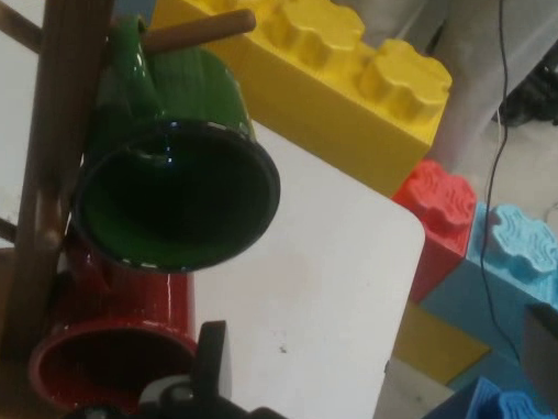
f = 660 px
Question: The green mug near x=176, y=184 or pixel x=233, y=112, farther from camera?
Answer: The green mug near x=176, y=184

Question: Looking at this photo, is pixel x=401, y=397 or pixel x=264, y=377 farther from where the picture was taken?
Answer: Pixel x=401, y=397

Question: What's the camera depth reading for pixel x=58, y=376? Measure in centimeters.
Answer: 39.2 cm

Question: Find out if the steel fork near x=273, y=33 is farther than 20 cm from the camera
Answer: This photo doesn't show any steel fork.

